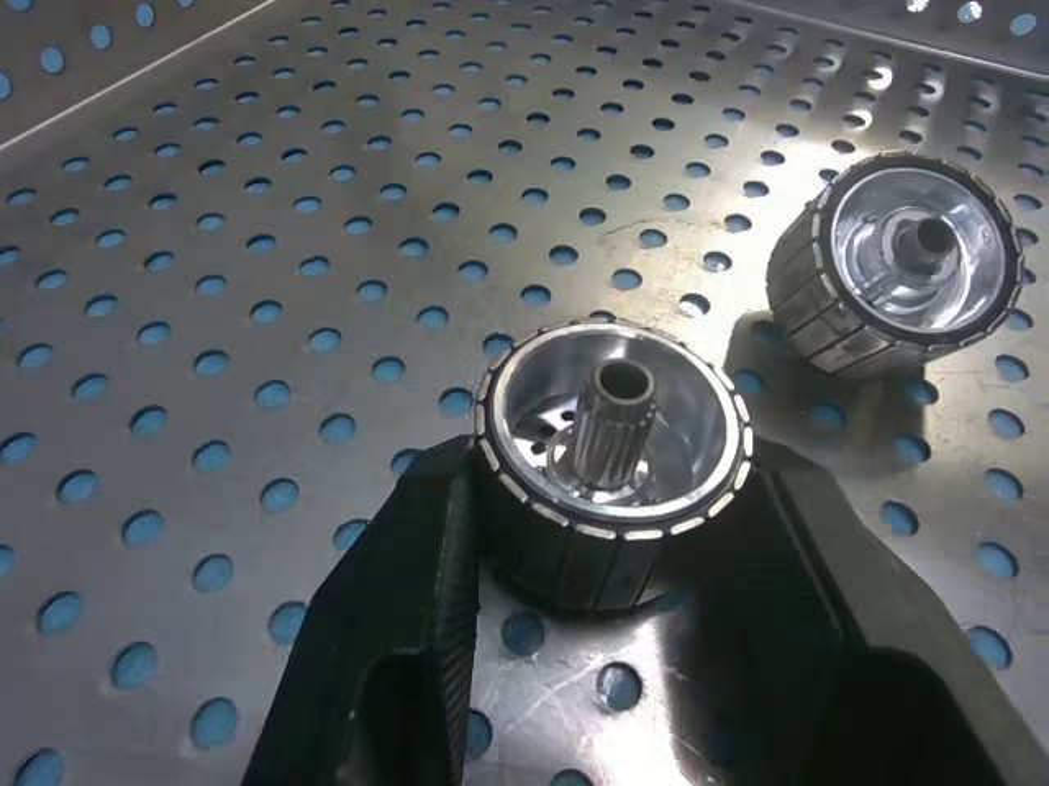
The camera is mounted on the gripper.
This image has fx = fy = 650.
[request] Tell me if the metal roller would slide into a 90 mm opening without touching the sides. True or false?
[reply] true
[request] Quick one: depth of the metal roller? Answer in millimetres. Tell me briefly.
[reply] The range from the camera to the metal roller is 89 mm.
